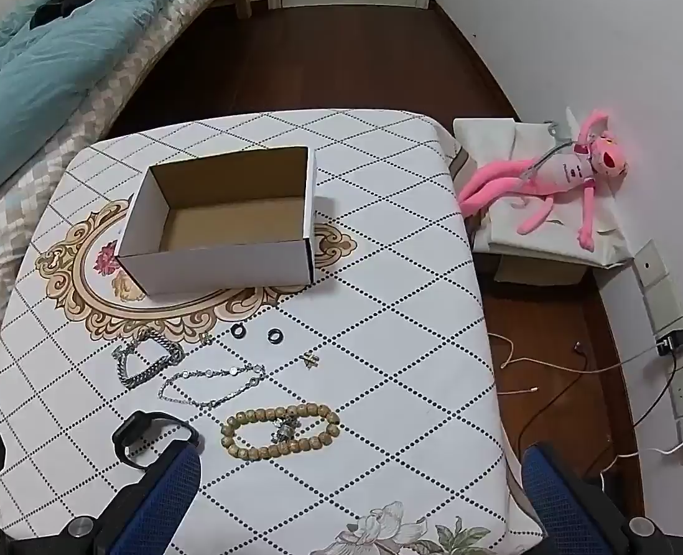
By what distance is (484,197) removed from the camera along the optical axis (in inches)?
28.80

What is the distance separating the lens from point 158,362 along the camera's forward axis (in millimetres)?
317

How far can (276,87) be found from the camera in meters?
1.317

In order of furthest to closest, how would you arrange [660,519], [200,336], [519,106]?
[519,106], [660,519], [200,336]

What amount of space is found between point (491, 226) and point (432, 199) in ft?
1.129

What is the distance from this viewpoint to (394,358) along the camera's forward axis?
0.320m

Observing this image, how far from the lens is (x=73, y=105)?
52.9cm

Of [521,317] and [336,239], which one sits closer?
[336,239]

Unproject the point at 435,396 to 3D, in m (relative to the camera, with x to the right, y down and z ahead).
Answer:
(0.079, 0.098, 0.303)

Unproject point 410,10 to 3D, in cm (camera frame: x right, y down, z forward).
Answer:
(37.5, -160.3, 184.8)

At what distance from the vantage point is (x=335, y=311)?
0.344 meters

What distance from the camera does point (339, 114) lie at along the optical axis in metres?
0.502

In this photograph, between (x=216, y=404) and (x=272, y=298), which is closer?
(x=216, y=404)

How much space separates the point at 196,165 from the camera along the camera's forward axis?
368mm

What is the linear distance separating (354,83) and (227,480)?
1395 millimetres

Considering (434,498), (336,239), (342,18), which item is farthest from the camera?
(342,18)

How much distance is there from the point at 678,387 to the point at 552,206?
473mm

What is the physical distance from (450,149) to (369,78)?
100.1 cm

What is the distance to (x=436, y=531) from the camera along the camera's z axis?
244mm

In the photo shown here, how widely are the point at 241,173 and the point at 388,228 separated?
0.537ft

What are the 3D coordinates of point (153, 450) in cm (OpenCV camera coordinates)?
(-16.5, 14.2, 27.7)

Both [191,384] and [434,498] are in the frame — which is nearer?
[434,498]

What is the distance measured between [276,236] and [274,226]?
1.4 centimetres
